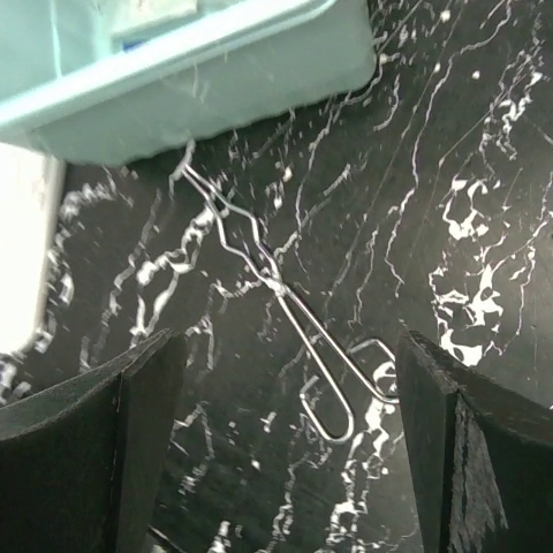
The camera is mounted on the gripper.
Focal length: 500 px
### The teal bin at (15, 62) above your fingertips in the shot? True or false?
True.

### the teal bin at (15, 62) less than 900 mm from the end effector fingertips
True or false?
True.

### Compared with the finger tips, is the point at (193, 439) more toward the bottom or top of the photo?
Bottom.

